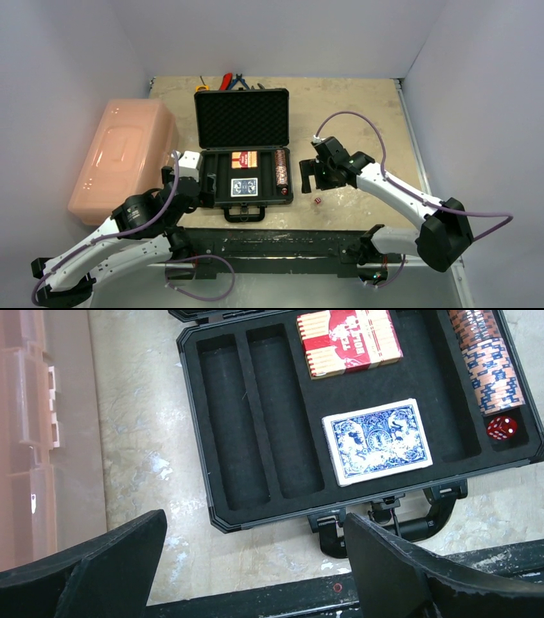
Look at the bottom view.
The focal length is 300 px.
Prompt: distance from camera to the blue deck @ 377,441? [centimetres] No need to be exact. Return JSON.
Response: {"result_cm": 28}

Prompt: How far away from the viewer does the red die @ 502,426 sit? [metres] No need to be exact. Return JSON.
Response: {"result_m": 0.30}

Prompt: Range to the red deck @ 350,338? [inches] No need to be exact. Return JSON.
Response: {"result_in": 12}

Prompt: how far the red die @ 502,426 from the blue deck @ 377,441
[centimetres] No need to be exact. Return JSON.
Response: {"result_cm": 13}

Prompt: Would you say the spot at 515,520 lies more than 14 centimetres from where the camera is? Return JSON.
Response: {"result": true}

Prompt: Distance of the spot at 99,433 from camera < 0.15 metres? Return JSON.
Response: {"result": false}

